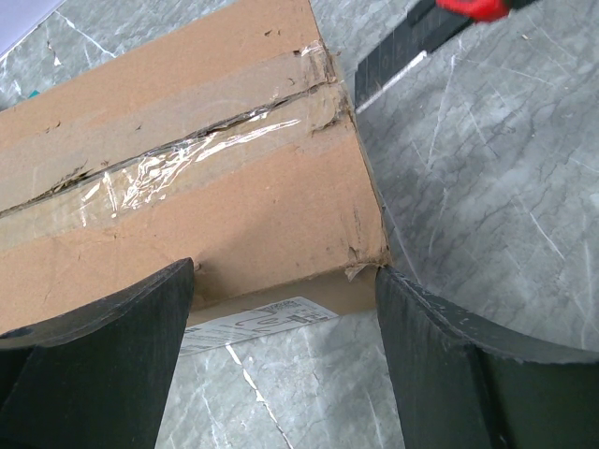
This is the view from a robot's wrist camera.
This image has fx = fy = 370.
From where the picture was taken, the point at (508, 377) is about 55 millimeters away.
Looking through the camera, the point at (470, 381) is about 67 millimeters away.
In camera coordinates, the point at (64, 94) has a depth of 220 millimeters.
The z-distance from the camera to the point at (170, 23) is 381 millimeters.
The distance from the camera to the point at (132, 207) comes out to 173 millimeters.
The point at (156, 104) lies at roughly 190 millimeters from the camera.
